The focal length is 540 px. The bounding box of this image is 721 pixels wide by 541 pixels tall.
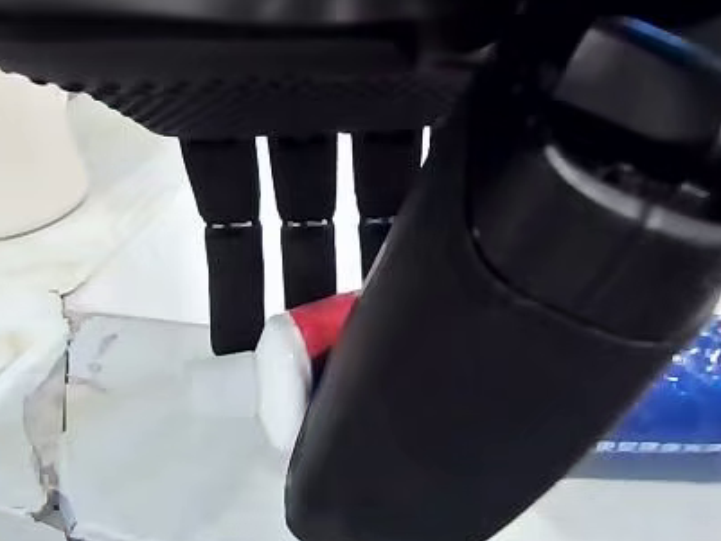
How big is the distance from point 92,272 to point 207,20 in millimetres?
232

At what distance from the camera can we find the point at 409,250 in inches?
2.31

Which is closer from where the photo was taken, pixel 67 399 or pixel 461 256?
pixel 461 256

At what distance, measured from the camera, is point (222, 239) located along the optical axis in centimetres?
13.9

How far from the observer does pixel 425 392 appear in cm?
6.4

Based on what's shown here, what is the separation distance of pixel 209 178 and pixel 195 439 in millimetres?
94

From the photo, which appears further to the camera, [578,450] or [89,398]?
[89,398]

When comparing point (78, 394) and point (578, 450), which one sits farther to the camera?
point (78, 394)

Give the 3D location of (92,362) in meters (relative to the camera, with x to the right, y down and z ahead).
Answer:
(-0.103, 0.035, 0.209)

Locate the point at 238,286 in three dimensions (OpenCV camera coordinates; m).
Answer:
(-0.032, 0.004, 0.142)

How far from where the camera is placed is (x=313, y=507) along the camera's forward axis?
0.273 ft

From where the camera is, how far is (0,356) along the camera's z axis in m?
0.215

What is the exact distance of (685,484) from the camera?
0.486 feet

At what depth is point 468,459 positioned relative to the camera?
6.7 cm

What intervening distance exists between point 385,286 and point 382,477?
28 mm

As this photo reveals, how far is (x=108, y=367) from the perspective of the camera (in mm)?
206

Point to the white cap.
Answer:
(283, 376)

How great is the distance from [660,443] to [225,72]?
5.42 inches
